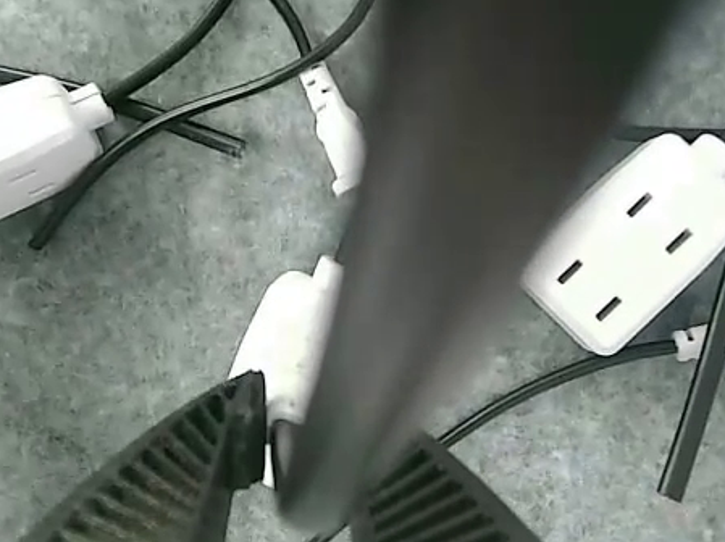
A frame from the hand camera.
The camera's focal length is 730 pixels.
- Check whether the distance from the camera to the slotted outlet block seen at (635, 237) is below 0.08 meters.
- No.
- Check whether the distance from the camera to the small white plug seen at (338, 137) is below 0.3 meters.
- Yes.
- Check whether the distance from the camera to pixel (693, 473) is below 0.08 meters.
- No.
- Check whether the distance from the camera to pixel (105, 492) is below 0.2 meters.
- Yes.
